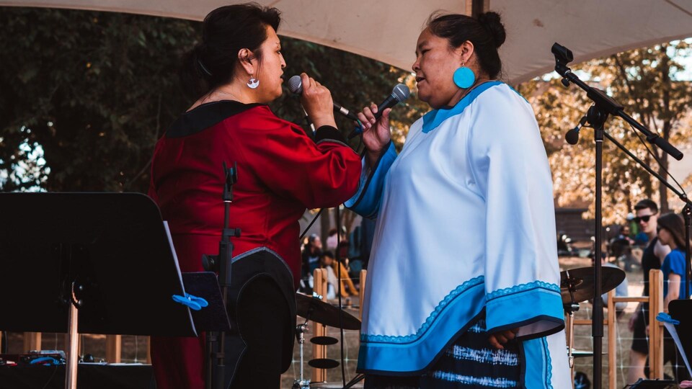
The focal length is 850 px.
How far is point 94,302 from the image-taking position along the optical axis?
2.38 metres

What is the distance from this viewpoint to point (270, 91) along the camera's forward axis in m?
2.88

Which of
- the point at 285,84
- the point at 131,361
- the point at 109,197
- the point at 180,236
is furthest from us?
the point at 285,84

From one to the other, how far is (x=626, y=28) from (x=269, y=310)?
3.36 m

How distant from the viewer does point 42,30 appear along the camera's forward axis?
932 cm

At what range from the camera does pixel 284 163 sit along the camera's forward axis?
263 cm

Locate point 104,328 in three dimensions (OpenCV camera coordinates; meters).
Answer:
(-0.68, 0.38, 2.40)

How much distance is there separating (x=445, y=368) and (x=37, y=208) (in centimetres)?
125

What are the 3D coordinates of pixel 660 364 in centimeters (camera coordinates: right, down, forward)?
(222, 120, 603)

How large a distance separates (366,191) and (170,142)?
722mm

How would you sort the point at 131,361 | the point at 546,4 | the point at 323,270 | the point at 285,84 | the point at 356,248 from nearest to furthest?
the point at 546,4 → the point at 323,270 → the point at 131,361 → the point at 285,84 → the point at 356,248

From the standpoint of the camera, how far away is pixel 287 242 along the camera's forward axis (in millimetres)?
2752

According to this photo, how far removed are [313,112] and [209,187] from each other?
461 millimetres

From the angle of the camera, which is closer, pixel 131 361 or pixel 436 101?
pixel 436 101

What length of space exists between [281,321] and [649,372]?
15.6 feet

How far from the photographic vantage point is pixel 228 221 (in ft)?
8.02

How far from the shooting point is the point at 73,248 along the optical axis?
91.1 inches

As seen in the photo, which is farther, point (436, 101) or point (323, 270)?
point (323, 270)

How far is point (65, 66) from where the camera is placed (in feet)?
31.6

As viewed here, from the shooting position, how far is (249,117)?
2.68 m

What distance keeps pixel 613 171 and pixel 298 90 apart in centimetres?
1766

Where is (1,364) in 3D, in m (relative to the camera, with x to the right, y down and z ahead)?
(-1.71, 0.85, 4.24)

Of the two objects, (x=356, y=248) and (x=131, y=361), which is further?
(x=356, y=248)
